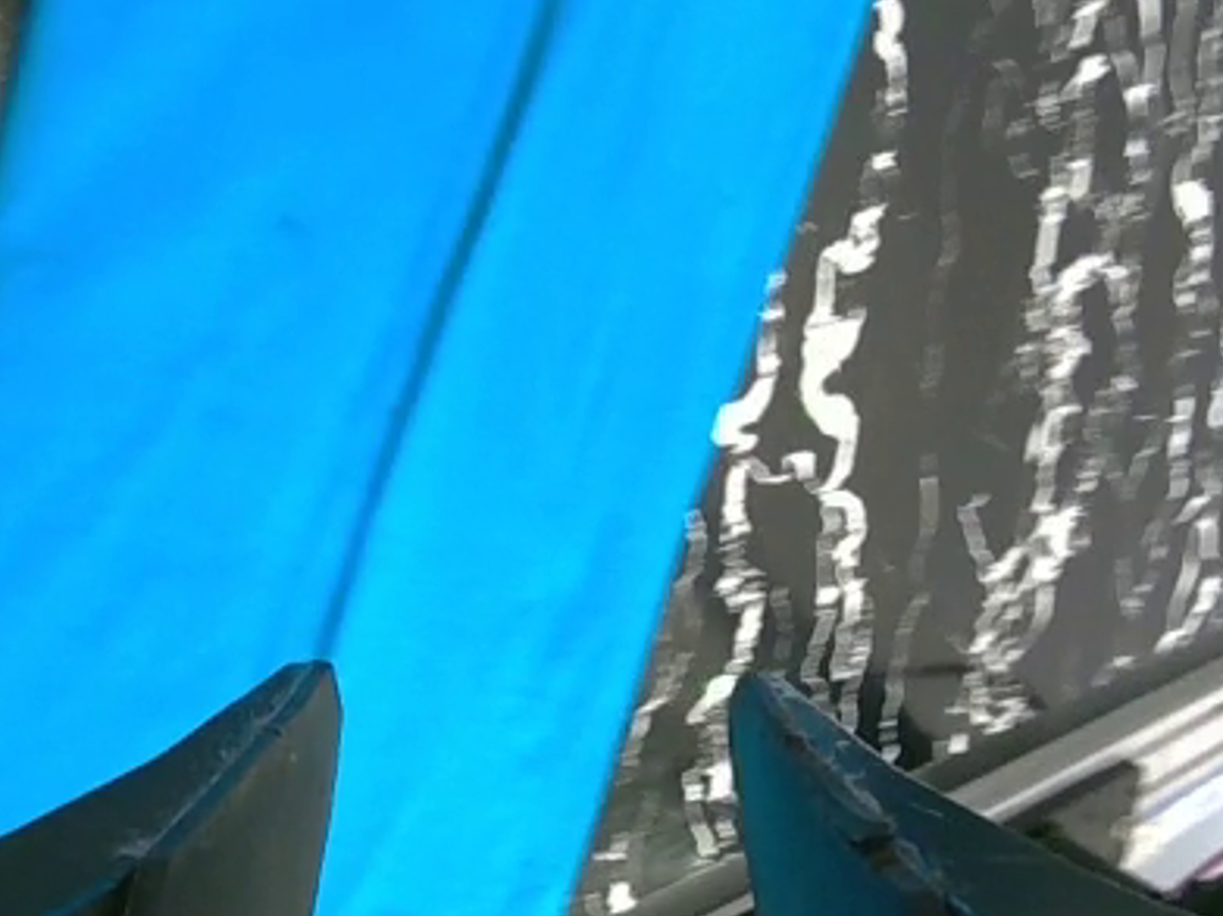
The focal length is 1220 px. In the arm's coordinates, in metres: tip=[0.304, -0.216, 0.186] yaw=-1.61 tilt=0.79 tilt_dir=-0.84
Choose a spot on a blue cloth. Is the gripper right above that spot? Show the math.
Blue cloth: pixel (414, 129)
Spot straight below the gripper: (106, 413)
Gap right in the picture ≈ 0.081 m
Gap up in the picture ≈ 0.061 m
Picture right, in the arm's axes = (cos(yaw), sin(yaw)) = (cos(-1.61), sin(-1.61)) = (-0.039, -0.999)
Picture up, in the arm's axes = (-sin(yaw), cos(yaw)) = (0.999, -0.039)
Move = gap right × picture right + gap up × picture up = 0.081 × (-0.039, -0.999) + 0.061 × (0.999, -0.039) = (0.058, -0.083) m
Target = tip + move = (0.304, -0.216) + (0.058, -0.083) = (0.362, -0.299) m
Distance to move = √(0.058² + (-0.083)²) = 0.101 m
Lined up (within 0.02 m)? 0.101 ≥ 0.02, so no
